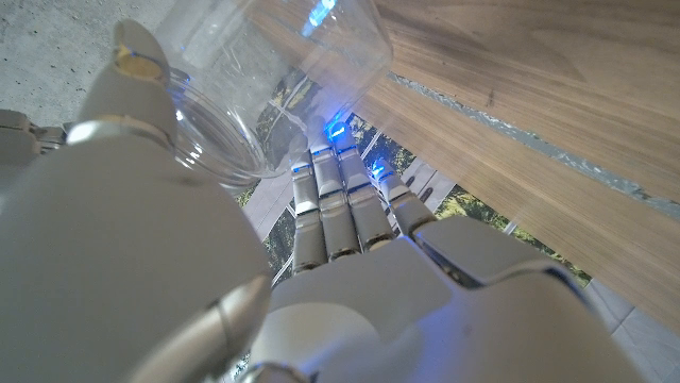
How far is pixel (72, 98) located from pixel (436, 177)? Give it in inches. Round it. Best guess: 35 in.
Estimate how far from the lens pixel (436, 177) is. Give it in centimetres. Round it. About 48 cm.
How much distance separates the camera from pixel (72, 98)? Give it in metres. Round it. Depth: 0.60 m.
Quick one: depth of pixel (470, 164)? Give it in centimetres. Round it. Pixel (470, 164) sits about 34 cm away.
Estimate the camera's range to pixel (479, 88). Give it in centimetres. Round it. Looks like 20 cm.
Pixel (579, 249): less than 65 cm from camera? yes
